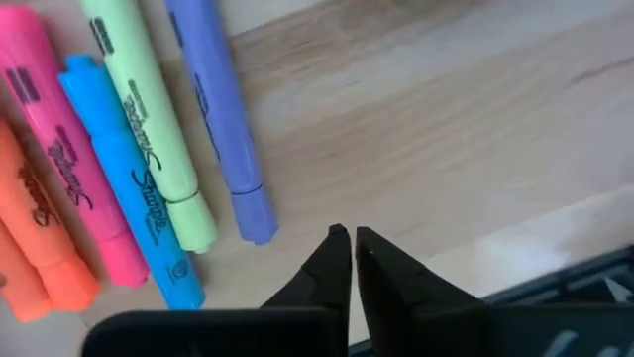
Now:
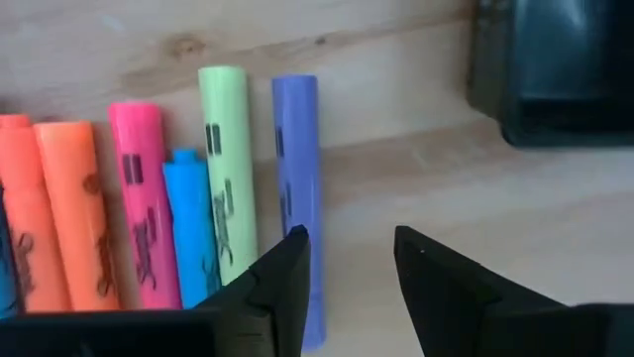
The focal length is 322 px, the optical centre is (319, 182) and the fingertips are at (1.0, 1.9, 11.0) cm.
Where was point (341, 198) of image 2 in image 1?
[261, 88]
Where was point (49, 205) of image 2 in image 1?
out of view
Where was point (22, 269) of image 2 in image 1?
out of view
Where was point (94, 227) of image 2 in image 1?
[6, 157]
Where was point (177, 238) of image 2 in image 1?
[100, 155]
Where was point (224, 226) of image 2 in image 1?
[141, 131]
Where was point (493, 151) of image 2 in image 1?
[413, 8]
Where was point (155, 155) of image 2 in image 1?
[45, 66]
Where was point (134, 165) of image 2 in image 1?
[22, 80]
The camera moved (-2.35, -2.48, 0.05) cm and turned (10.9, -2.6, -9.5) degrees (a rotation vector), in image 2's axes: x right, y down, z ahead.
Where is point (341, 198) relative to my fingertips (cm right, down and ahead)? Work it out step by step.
Same point in image 1: (261, 88)
Lens distortion: small
Without the rotation = (261, 88) rotated by (-10.9, 2.6, 9.5) degrees = (288, 145)
Disparity in x = 288 - 341 = -53 px
Pixels from centre = 288 - 319 = -31 px
Depth = (focal length × move right - pixels from centre × move ahead) / disparity = (322 × (-2.35) - (-31) × 0.05) / (-53) = (-756.7 - (-1.55)) / (-53) = -755.15 / (-53) = 14.2 cm
Right of the camera = (x - centre x) × depth / focal length = (341 - 319) × 14.2 / 322 = 1.0 cm
Down from the camera = (y - centre y) × depth / focal length = (198 - 182) × 14.2 / 322 = 0.7 cm
Offset = (right, down, depth) - fingertips = (1.0, 0.7, 14.2) - (1.0, 1.9, 11.0) = (0.0, -1.2, 3.2) cm
Between the fingers? no
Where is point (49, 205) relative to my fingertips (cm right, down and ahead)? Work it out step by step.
Same point in image 1: out of view, so can't triangulate
Depth by eye ≈ 13.6 cm
Right of the camera ≈ -11.6 cm
Down from the camera ≈ 1.0 cm
Offset = (right, down, depth) - fingertips = (-11.6, 1.0, 13.6) - (1.0, 1.9, 11.0) = (-12.6, -0.9, 2.6) cm
Between the fingers? no
